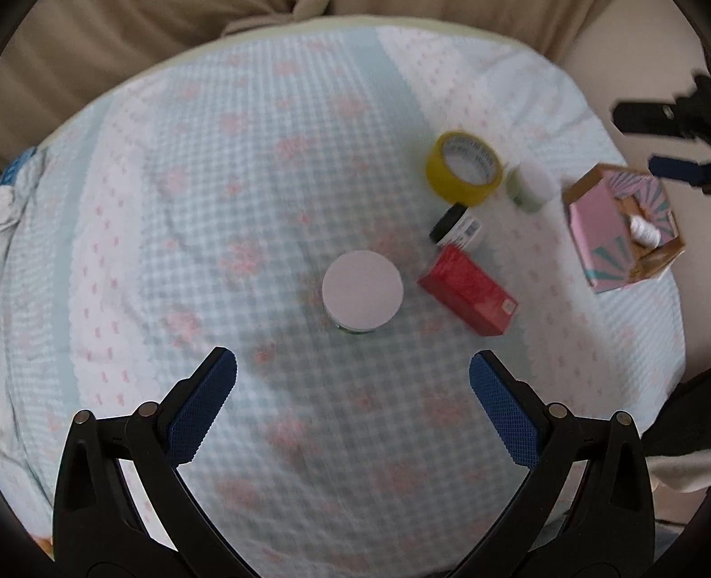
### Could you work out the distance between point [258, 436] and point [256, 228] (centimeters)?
22.0

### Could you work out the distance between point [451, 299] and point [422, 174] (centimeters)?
16.4

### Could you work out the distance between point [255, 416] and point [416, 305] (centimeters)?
20.1

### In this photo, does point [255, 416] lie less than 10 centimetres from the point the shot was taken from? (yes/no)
No.

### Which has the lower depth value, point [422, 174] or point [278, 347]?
point [278, 347]

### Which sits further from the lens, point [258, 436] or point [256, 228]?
point [256, 228]

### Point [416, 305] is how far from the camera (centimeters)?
28.4

